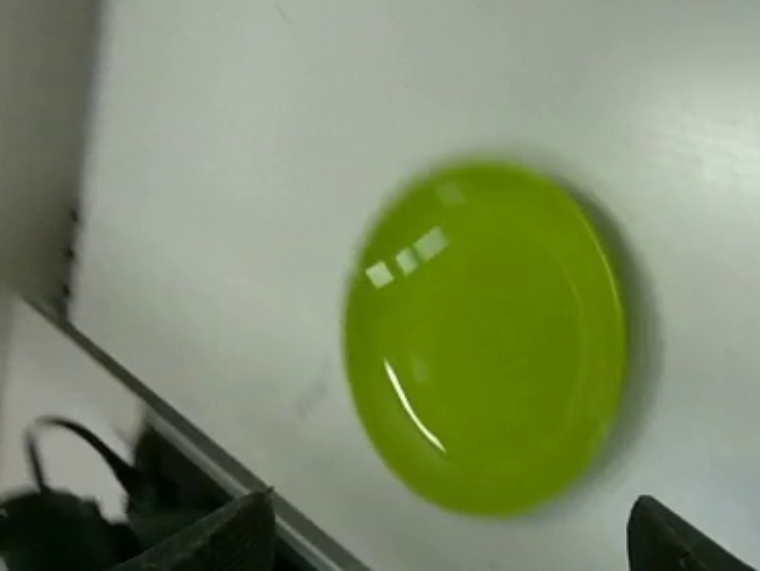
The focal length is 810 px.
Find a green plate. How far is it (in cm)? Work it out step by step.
Location: (487, 337)
Opposite edges: (486, 161), (486, 516)
Span in pixels = 516 - 161 = 355 px
True span ~ 15.1 cm
Distance from the camera = focal length * true span / span in pixels = 810 * 15.1 / 355 = 34.5 cm
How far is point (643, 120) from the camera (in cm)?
30.0
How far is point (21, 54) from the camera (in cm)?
54.9
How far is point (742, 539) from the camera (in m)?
0.292
